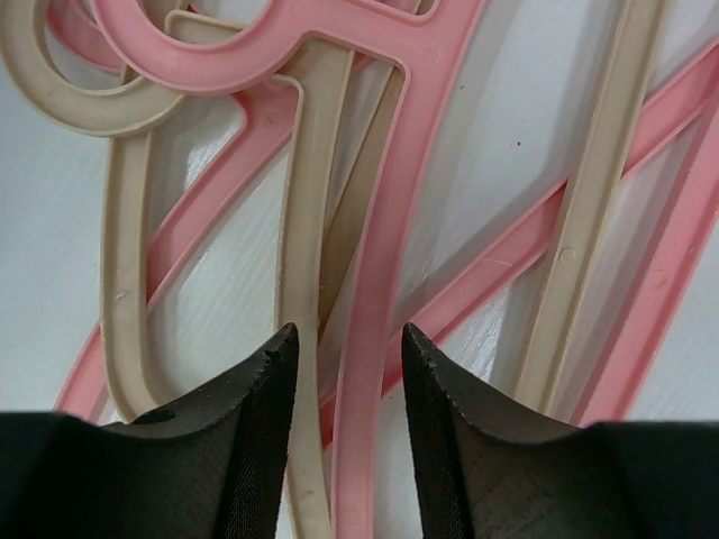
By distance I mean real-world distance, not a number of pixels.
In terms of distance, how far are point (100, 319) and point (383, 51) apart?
146 mm

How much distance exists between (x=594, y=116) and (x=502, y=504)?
0.442 feet

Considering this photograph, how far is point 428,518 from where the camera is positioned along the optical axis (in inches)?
3.67

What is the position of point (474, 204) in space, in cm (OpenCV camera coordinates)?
(4.4, -2.6, 16.8)

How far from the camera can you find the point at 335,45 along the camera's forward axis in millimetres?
153

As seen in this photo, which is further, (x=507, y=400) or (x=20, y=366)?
(x=20, y=366)

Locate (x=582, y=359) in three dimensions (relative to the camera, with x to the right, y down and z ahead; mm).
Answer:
(87, 34, 170)

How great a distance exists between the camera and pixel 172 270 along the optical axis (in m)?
0.18

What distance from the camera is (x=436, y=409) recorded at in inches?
3.28

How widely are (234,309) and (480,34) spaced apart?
5.63 inches

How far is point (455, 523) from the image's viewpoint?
7.0 cm

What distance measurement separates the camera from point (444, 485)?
0.07 m

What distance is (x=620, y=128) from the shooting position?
147mm

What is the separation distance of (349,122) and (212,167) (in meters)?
0.06

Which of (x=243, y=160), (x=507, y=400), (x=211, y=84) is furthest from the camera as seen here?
(x=243, y=160)

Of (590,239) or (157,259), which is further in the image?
(157,259)

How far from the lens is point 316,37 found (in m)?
0.15

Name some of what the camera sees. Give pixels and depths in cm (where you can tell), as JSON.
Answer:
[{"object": "pink hanger bar", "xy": [365, 450]}, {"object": "beige bar", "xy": [298, 248], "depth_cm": 15.8}]
